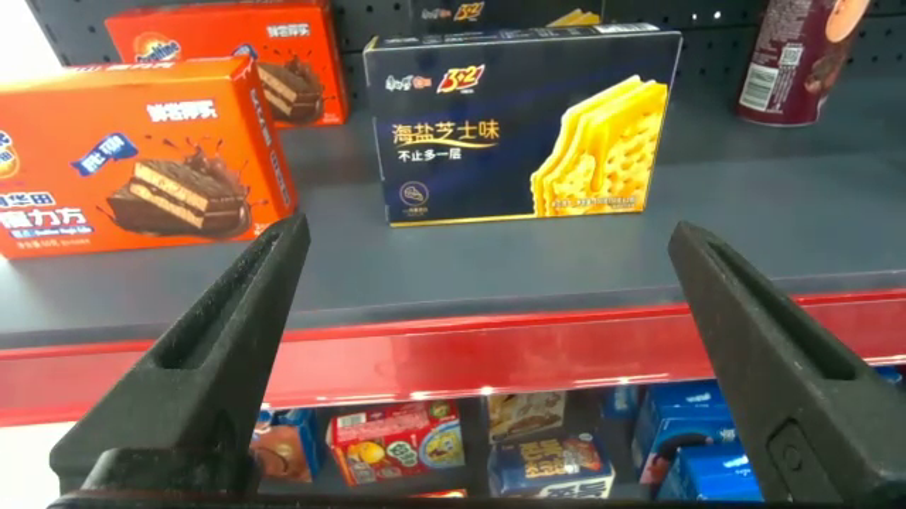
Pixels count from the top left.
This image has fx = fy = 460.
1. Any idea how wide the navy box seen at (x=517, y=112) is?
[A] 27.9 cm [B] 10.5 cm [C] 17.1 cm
B
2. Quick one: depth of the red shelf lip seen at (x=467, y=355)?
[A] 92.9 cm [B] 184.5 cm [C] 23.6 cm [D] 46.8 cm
C
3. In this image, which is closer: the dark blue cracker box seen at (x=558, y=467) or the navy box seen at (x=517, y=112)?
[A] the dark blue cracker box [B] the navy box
B
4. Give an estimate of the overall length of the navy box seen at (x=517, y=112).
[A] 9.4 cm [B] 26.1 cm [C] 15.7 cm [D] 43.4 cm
C
